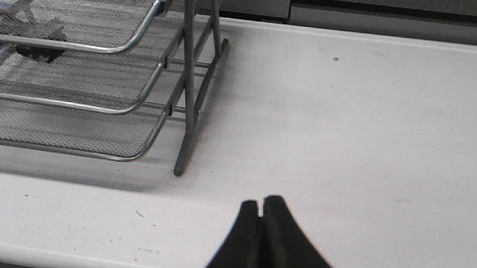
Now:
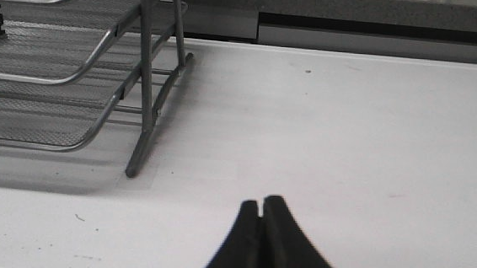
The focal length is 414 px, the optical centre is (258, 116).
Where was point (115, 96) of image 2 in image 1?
[164, 113]
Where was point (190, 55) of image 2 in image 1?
[226, 41]
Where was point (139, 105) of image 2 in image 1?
[183, 106]
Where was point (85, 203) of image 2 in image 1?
[143, 200]
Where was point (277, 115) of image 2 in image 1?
[304, 111]
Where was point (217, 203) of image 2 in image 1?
hidden
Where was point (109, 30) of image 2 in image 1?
[159, 63]
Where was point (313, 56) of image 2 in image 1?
[342, 39]
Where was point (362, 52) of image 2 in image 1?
[391, 34]
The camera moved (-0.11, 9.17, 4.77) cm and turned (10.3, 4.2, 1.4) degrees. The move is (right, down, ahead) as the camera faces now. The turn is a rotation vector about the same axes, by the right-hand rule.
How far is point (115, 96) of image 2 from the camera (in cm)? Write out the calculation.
In image 1: (164, 113)
Lens distortion: small
Corrected for the turn = (164, 113) rotated by (-10.3, -4.2, -1.4) degrees = (131, 192)
Shift in y = 192 - 96 = 96 px
Pixels from centre = 192 - 116 = 76 px
Depth = (focal length × move down - pixels from centre × move ahead) / shift = (414 × 9.17 - 76 × 4.77) / 96 = (3796.38 - 362.52) / 96 = 3433.86 / 96 = 35.8 cm
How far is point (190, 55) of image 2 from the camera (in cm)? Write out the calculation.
In image 1: (226, 41)
Lens distortion: small
Corrected for the turn = (226, 41) rotated by (-10.3, -4.2, -1.4) degrees = (195, 117)
Shift in y = 117 - 55 = 62 px
Pixels from centre = 117 - 116 = 1 px
Depth = (focal length × move down - pixels from centre × move ahead) / shift = (414 × 9.17 - 1 × 4.77) / 62 = (3796.38 - 4.77) / 62 = 3791.61 / 62 = 61.2 cm
